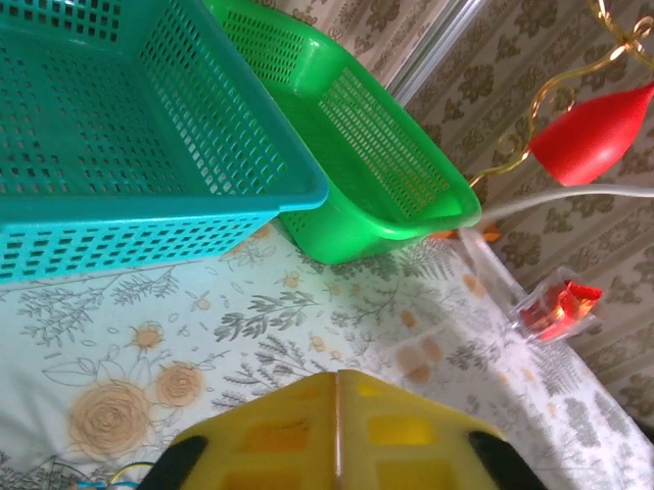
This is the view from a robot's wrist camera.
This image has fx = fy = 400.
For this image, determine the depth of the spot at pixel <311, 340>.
The spot at pixel <311, 340> sits about 33.3 cm away.
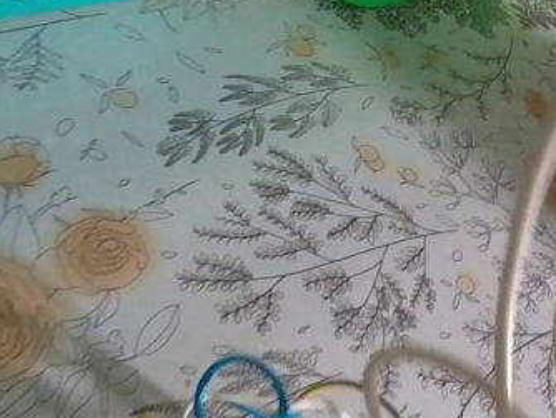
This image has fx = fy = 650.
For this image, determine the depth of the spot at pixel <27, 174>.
The spot at pixel <27, 174> sits about 22.0 cm away.
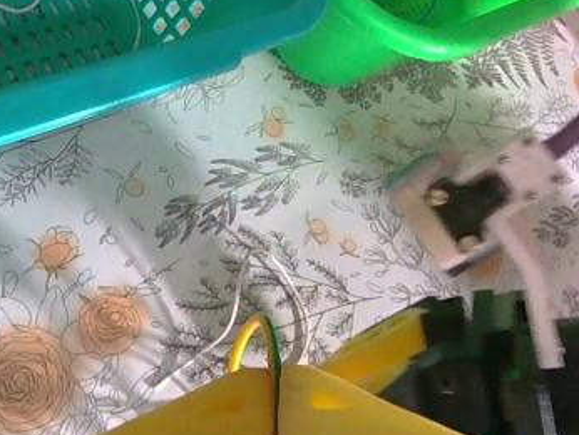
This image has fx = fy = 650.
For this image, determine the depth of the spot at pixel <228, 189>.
The spot at pixel <228, 189> sits about 33.1 cm away.
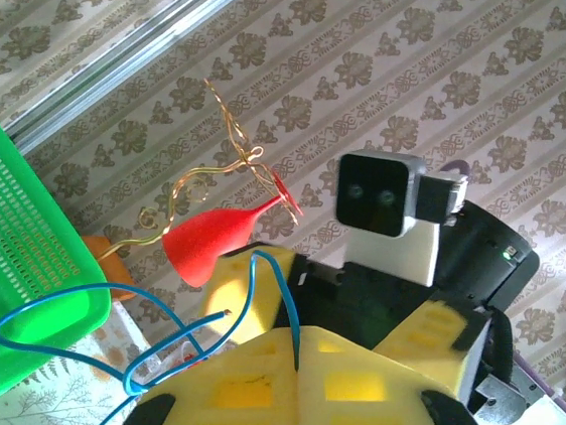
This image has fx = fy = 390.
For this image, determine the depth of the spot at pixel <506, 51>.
The spot at pixel <506, 51> sits about 67.9 cm away.
